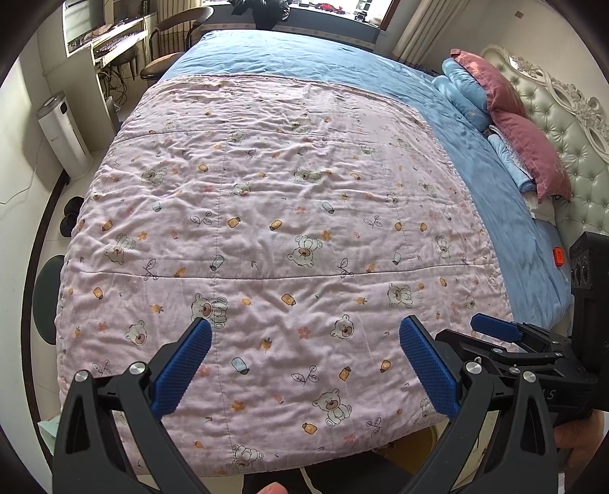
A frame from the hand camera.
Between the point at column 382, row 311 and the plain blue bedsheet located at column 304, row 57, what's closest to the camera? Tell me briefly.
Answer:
The point at column 382, row 311 is closer to the camera.
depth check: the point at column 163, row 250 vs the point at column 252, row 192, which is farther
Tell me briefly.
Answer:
The point at column 252, row 192 lies farther out.
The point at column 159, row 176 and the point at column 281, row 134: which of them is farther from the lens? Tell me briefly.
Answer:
The farther one is the point at column 281, row 134.
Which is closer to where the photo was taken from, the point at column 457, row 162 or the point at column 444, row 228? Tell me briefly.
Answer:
Looks like the point at column 444, row 228.
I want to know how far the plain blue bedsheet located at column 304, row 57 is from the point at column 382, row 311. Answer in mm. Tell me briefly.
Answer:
approx 1114 millimeters
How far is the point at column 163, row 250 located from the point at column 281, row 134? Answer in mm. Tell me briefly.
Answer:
About 366 millimeters, straight-line.
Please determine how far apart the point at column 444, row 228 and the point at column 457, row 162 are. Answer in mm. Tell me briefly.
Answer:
approx 401 millimeters
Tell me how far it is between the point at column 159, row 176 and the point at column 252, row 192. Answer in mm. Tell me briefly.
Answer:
About 197 millimeters, straight-line.
